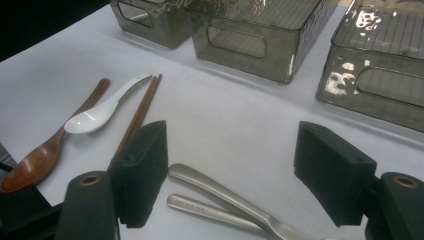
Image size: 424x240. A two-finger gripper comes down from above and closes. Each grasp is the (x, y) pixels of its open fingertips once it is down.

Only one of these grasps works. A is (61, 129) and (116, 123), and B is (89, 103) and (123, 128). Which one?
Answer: B

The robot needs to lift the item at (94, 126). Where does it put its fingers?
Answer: [[100, 102], [123, 114]]

